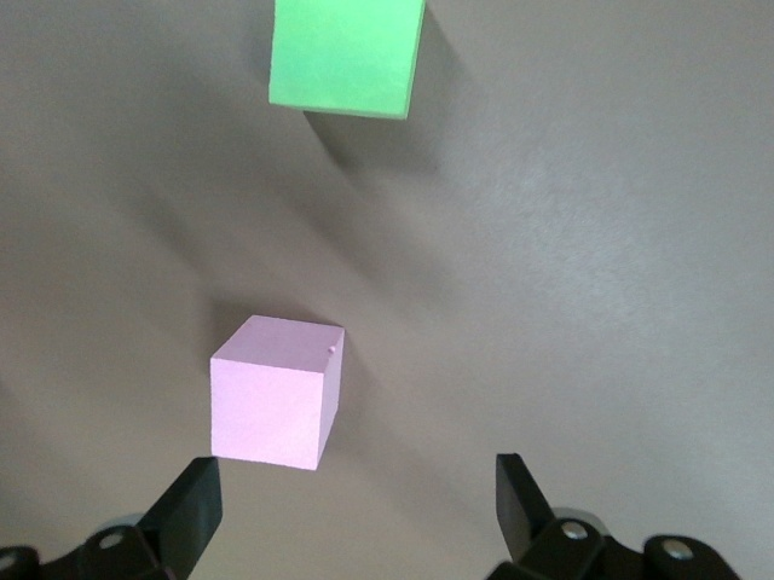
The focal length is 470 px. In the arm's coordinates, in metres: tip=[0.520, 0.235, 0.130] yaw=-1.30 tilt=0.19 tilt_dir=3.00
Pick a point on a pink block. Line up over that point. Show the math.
Pink block: pixel (277, 389)
Spot straight below the gripper: (386, 326)
Error right in the image ≈ -0.052 m
Error up in the image ≈ -0.012 m
Image right, in the arm's axes = (cos(yaw), sin(yaw)) = (cos(-1.30), sin(-1.30)) = (0.267, -0.964)
Image up, in the arm's axes = (-sin(yaw), cos(yaw)) = (0.964, 0.267)
Move = error right * image right + error up * image up = -0.052 * (0.267, -0.964) + (-0.012) * (0.964, 0.267) = (-0.025, 0.047) m
Goal = tip + move = (0.520, 0.235) + (-0.025, 0.047) = (0.495, 0.282) m
Length of the move = sqrt((-0.025)^2 + 0.047^2) = 0.053 m
Lined up to begin with (within 0.02 m)? 0.053 >= 0.02, so no
